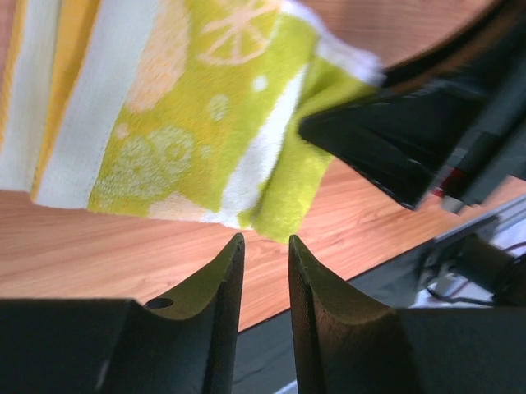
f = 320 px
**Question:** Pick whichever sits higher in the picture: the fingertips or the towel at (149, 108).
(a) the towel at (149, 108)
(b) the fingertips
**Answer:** (a)

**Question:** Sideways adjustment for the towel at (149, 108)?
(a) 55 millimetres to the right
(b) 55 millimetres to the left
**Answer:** (b)

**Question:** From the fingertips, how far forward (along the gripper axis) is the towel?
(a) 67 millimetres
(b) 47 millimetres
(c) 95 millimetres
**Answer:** (b)

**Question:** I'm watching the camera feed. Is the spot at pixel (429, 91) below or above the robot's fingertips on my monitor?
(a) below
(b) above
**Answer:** (b)

